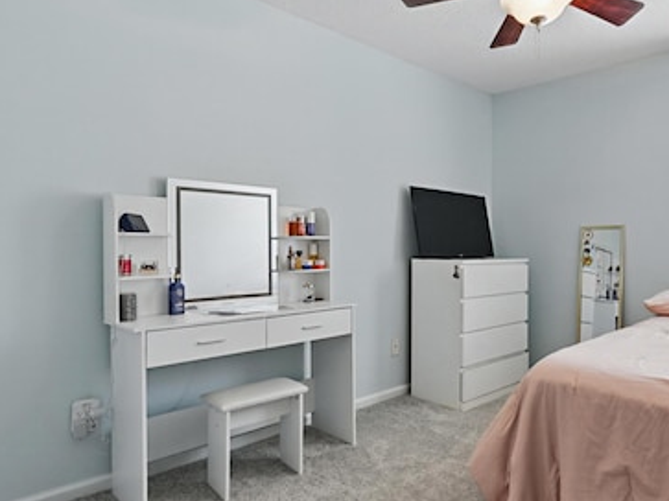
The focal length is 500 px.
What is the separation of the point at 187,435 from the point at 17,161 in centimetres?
147

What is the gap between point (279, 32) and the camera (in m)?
3.06

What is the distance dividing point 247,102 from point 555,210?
2547 millimetres

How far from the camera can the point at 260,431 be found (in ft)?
9.94

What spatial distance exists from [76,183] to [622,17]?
2.55 meters

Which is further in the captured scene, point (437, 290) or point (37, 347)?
point (437, 290)

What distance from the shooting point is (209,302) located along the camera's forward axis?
2780 mm

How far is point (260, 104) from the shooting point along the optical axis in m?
3.01

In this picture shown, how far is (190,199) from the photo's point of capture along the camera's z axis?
8.94ft

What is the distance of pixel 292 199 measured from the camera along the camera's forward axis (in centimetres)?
316

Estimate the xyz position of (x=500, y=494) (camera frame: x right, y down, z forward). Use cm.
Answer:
(65, 94, 183)

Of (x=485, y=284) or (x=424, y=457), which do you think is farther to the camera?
(x=485, y=284)

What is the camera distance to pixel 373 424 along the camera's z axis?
3.15m

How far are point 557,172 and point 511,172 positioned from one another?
46cm

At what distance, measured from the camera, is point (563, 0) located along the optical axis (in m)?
1.83

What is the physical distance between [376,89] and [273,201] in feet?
3.99

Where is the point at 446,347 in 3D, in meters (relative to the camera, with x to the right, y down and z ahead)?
(0.81, 0.68, 3.42)

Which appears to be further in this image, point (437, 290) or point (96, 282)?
point (437, 290)

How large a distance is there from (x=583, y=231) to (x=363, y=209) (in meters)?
1.79

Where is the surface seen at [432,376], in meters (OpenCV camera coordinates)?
(0.72, 0.91, 3.52)

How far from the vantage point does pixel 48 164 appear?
95.0 inches
